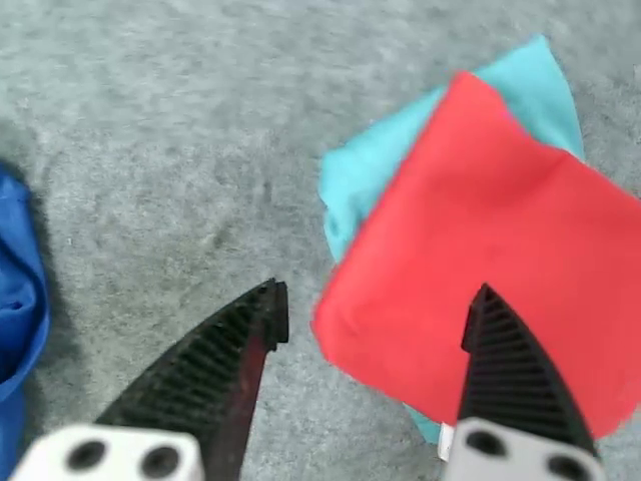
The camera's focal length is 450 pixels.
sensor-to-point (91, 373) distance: 253mm.
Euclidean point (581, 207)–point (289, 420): 191mm.
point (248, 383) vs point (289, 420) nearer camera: Point (248, 383).
